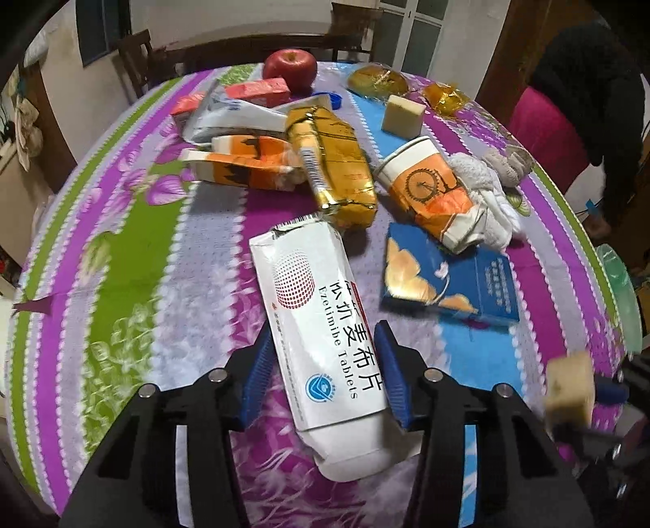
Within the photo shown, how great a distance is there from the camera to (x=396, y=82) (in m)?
0.287

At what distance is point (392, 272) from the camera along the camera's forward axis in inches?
5.44

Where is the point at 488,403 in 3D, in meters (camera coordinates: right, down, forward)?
(0.054, 0.045, 0.062)

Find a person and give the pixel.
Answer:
(577, 81)

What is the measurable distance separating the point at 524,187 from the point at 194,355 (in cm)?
39.1

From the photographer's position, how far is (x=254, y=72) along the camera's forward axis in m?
0.363

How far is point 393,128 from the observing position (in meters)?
0.243

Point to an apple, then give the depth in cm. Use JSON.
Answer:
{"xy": [290, 67], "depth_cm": 24.8}

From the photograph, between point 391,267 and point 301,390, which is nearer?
point 301,390

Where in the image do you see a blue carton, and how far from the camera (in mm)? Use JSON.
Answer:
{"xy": [450, 281], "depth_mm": 140}

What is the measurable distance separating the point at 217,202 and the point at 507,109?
2.362 meters

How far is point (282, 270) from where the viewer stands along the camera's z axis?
12.4 centimetres

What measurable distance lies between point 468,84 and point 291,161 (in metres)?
2.422

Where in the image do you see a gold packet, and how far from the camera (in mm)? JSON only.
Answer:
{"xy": [333, 162], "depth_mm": 143}

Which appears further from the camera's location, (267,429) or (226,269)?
(226,269)

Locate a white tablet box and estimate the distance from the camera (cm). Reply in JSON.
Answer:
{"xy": [316, 308], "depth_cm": 11.2}

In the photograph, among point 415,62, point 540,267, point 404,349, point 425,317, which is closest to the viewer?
point 404,349

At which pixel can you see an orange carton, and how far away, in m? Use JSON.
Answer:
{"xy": [244, 162], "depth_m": 0.147}

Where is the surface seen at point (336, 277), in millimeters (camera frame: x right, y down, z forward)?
(4, 4, 117)

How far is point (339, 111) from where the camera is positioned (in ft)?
0.882

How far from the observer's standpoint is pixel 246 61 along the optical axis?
81.7 centimetres

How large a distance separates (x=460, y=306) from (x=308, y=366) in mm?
94

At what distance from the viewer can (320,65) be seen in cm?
40.3
